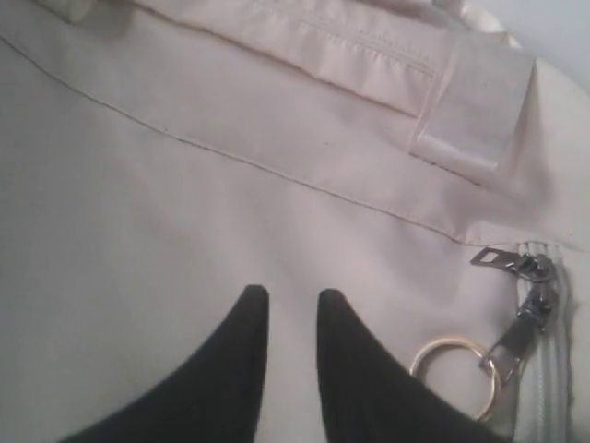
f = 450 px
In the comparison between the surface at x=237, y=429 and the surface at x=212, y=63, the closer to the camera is the surface at x=237, y=429.
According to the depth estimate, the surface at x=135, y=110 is 259 millimetres from the camera.
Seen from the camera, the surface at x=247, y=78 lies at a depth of 269 millimetres.
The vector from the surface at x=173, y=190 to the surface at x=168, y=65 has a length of 78 millimetres.
